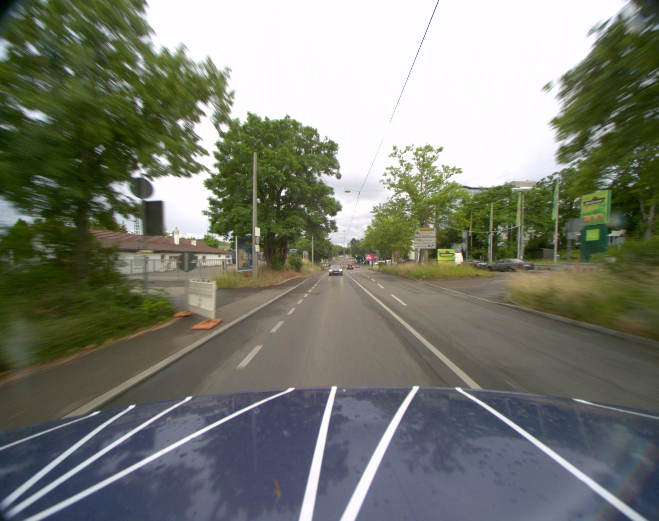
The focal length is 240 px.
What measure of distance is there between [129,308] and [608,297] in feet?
38.8

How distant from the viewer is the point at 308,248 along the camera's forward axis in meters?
63.7

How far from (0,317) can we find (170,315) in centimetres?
301

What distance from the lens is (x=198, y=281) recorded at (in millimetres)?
19415

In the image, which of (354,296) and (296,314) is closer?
(296,314)

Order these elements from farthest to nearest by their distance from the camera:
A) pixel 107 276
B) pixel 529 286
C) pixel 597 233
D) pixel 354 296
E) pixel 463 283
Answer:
pixel 597 233 > pixel 463 283 > pixel 354 296 > pixel 529 286 > pixel 107 276

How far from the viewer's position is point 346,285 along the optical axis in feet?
58.0

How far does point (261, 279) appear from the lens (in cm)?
1742

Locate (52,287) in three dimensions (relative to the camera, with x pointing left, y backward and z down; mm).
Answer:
(6480, -5813, 635)

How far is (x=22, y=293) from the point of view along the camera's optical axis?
6279 millimetres

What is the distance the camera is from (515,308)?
789 cm

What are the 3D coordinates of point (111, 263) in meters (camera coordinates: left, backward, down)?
(6.66, -7.57, 0.10)

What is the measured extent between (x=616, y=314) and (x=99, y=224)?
13.6 meters

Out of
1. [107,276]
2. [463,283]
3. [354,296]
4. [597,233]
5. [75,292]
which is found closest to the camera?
[75,292]

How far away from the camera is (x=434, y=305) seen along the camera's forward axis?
9093 millimetres

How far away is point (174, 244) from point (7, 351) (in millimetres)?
38992

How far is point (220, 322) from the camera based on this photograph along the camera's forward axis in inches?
274

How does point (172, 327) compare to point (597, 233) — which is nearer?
point (172, 327)

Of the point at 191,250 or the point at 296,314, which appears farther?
the point at 191,250

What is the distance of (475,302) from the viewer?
9.51 meters

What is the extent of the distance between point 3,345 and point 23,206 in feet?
9.25

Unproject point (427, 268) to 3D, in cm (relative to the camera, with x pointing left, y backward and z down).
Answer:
(-877, -2133, 68)

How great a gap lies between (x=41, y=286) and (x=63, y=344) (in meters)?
2.50
